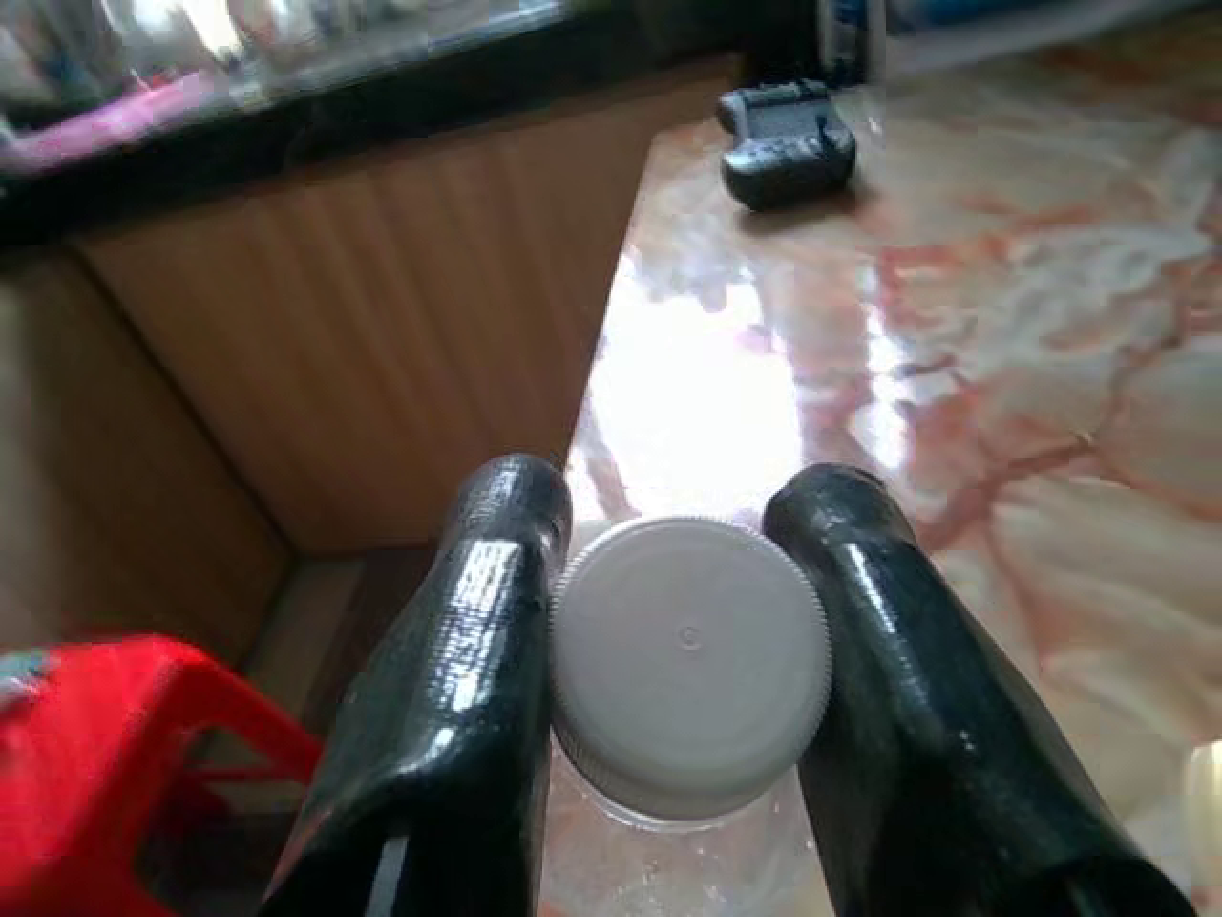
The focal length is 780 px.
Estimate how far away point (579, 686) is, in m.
0.07
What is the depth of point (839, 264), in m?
0.45
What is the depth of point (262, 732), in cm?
83.2
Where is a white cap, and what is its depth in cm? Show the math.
Pixel: (690, 631)
Opposite edges: (691, 518), (691, 818)
Size in the image = 818 - 518 = 300 px
Real size: about 2.9 cm
Distance from the camera = focal length * real size / size in the image = 780 * 2.9 / 300 = 7.5 cm
